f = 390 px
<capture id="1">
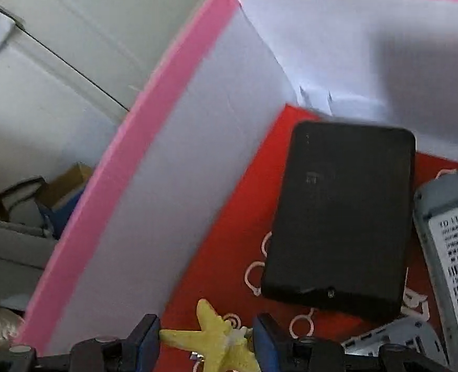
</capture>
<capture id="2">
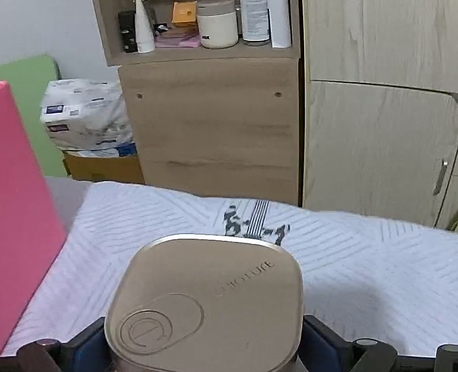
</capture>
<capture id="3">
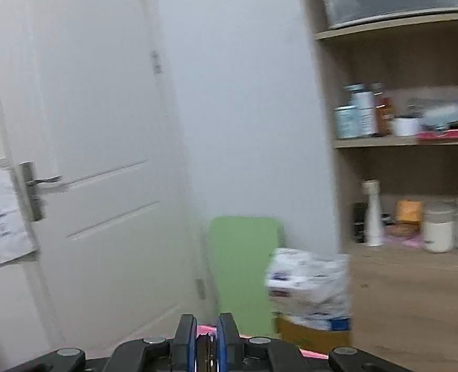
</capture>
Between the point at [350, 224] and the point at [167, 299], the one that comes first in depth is the point at [350, 224].
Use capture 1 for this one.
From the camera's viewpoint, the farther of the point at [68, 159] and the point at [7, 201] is the point at [68, 159].
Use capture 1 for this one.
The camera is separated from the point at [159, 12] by 1.299 m.
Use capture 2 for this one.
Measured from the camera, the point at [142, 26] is 0.953 m away.
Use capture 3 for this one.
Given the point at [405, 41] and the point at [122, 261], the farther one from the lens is the point at [122, 261].
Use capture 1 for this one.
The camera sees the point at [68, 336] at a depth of 0.147 m.
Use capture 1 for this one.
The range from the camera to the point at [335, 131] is 0.182 m.
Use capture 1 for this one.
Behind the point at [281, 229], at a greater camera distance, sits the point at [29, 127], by 0.890 m.
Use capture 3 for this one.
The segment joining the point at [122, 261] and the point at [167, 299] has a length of 0.321 m.
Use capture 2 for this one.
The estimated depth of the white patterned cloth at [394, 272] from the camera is 0.196 m.
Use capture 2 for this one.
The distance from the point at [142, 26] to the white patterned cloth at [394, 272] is 0.942 m.
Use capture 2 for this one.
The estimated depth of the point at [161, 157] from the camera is 1.100 m.
